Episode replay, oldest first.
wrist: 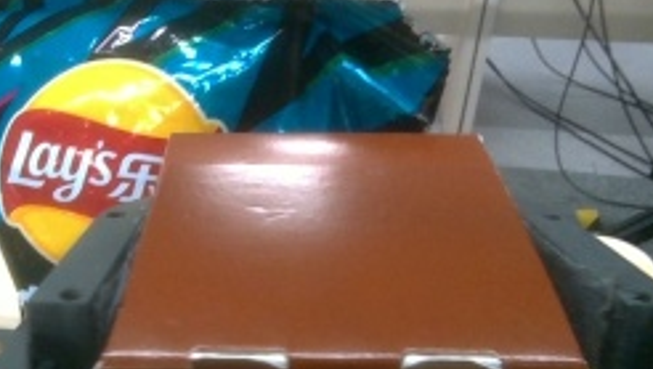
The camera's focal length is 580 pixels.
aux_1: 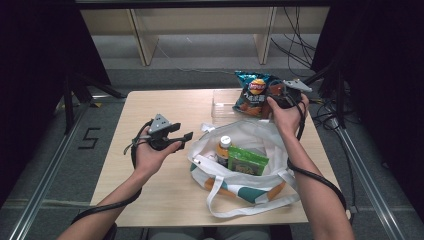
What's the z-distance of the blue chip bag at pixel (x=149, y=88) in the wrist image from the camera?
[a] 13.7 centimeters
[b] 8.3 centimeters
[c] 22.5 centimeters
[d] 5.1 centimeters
[a]

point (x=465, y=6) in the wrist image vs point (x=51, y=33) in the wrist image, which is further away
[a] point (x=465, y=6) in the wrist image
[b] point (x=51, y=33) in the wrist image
[a]

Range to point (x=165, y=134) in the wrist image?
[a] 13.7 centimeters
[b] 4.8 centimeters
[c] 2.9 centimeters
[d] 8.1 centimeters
[a]

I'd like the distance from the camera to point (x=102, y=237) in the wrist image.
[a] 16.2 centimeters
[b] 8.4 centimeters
[b]

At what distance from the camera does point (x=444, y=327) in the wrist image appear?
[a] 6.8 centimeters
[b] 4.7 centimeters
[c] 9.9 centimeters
[a]

